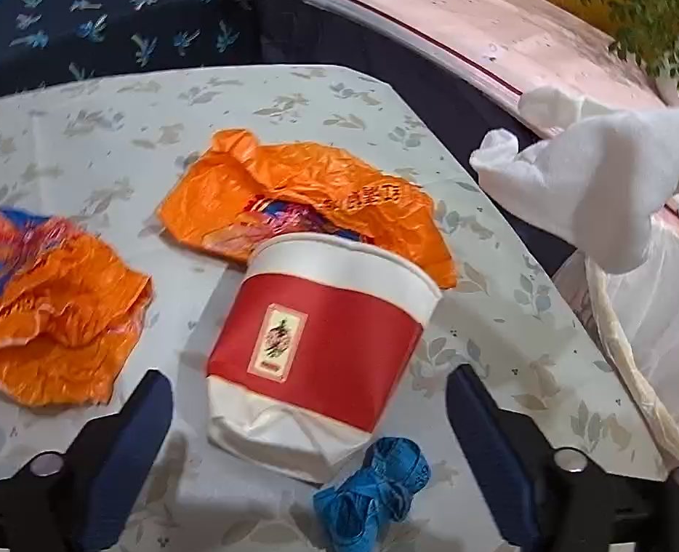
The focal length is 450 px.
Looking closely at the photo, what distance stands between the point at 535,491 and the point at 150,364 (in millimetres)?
160

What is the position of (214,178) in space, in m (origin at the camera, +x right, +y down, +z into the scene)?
(-0.066, -0.051, 0.225)

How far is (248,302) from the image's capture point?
0.169m

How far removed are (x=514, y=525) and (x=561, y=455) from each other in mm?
16

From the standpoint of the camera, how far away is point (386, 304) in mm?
168

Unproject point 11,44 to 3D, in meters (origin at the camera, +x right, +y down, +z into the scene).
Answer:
(-0.384, -0.270, 0.370)

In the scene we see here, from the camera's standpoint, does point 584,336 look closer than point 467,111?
Yes

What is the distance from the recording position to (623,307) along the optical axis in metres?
0.407

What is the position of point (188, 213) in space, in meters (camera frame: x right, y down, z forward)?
(-0.075, -0.031, 0.212)

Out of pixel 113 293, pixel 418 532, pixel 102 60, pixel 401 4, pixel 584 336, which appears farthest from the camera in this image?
pixel 102 60

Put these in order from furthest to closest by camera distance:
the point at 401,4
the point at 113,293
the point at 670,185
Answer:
1. the point at 401,4
2. the point at 113,293
3. the point at 670,185

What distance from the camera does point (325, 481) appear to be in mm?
163

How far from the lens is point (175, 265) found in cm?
21.1

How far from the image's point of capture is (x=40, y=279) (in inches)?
5.80

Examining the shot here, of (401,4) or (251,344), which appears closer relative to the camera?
(251,344)

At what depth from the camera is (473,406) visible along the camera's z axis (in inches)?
3.69

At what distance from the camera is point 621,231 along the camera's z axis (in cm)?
12.2

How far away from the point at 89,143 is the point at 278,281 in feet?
0.602

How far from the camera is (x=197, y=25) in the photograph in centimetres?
56.8

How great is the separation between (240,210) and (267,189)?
0.018 meters

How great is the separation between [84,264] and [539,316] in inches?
9.49

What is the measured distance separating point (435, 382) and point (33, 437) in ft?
0.591

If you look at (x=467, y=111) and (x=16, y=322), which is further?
(x=467, y=111)
